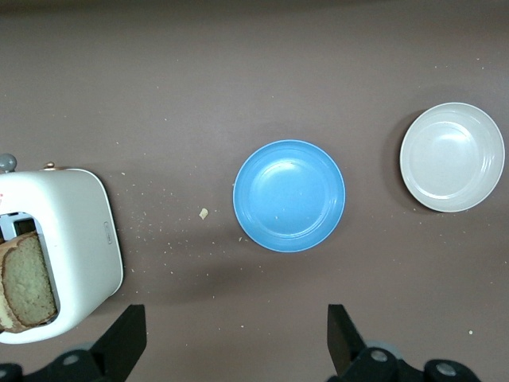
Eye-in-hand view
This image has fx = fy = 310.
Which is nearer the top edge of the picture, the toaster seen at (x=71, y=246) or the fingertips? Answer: the toaster seen at (x=71, y=246)
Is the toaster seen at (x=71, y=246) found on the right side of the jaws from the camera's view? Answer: nope
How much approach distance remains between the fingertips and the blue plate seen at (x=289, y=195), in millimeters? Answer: 395 millimeters
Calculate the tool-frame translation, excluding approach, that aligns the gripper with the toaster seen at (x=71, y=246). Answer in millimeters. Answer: 234 millimeters left; 27 millimeters down
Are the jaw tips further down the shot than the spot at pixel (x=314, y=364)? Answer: nope
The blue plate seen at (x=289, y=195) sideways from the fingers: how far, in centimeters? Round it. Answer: 7 centimeters right
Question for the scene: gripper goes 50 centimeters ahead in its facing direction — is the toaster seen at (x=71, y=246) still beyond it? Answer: nope
